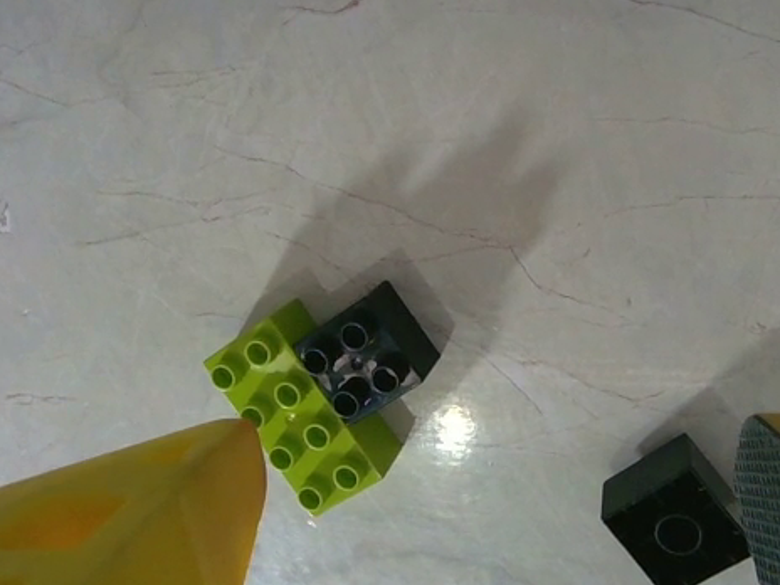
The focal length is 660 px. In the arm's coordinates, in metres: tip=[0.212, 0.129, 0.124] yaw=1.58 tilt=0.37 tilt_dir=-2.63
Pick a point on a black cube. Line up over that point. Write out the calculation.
Black cube: pixel (668, 505)
Where the gripper would land: (565, 266)
Offset right in the image ≈ 0.030 m
Offset up in the image ≈ -0.064 m
Image right, in the arm's axes = (cos(yaw), sin(yaw)) = (cos(1.58), sin(1.58)) = (-0.009, 1.000)
Image up, in the arm's axes = (-sin(yaw), cos(yaw)) = (-1.000, -0.009)
Move = offset right × image right + offset up × image up = 0.030 × (-0.009, 1.000) + (-0.064) × (-1.000, -0.009) = (0.064, 0.031) m
Goal = tip + move = (0.212, 0.129) + (0.064, 0.031) = (0.276, 0.160) m
Length of the move = √(0.064² + 0.031²) = 0.071 m
Lined up before the move (within 0.02 m)? 0.071 ≥ 0.02, so no
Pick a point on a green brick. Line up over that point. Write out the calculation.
Green brick: pixel (320, 453)
Where the gripper would land: (565, 266)
Offset right in the image ≈ -0.078 m
Offset up in the image ≈ -0.060 m
Image right, in the arm's axes = (cos(yaw), sin(yaw)) = (cos(1.58), sin(1.58)) = (-0.009, 1.000)
Image up, in the arm's axes = (-sin(yaw), cos(yaw)) = (-1.000, -0.009)
Move = offset right × image right + offset up × image up = -0.078 × (-0.009, 1.000) + (-0.060) × (-1.000, -0.009) = (0.061, -0.077) m
Goal = tip + move = (0.212, 0.129) + (0.061, -0.077) = (0.273, 0.052) m
Length of the move = √(0.061² + (-0.077)²) = 0.098 m
Lined up before the move (within 0.02 m)? 0.098 ≥ 0.02, so no
